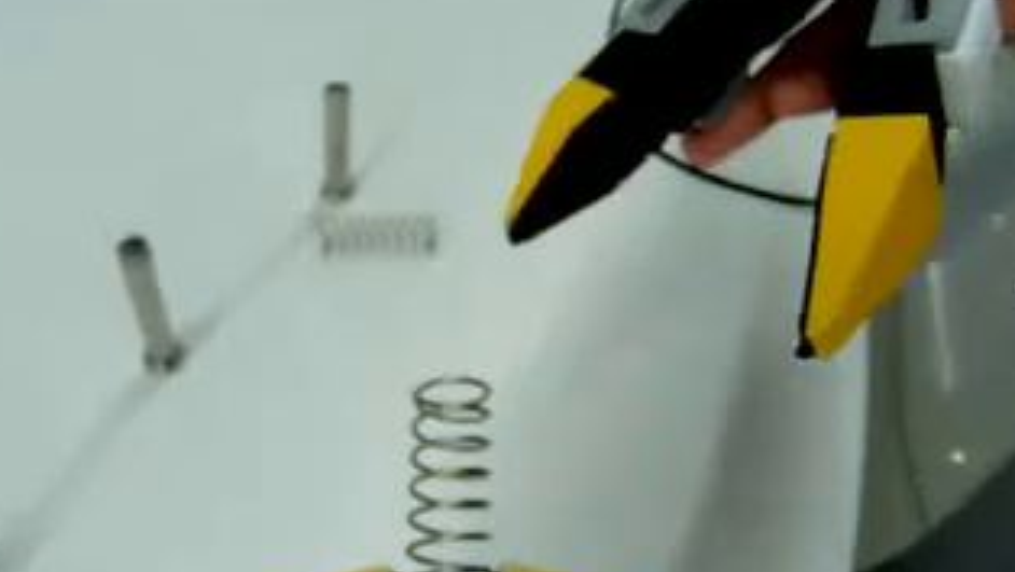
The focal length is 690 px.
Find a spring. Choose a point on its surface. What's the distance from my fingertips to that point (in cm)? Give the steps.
Where the fingertips would meet: pixel (448, 571), depth ≈ 11.6 cm
Spring: pixel (341, 234), depth ≈ 30.3 cm
Ahead = object depth - fingertip depth = 30.3 - 11.6 = 18.7 cm
Right of the fingertips ≈ -4.3 cm
Down from the fingertips ≈ -6.6 cm
Straight-line distance = √(ahead² + right² + down²) = √(18.7² + (-4.3)² + (-6.6)²) = 20.3 cm
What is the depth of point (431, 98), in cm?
40.2
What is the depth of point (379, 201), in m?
0.33
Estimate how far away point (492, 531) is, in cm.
21.0
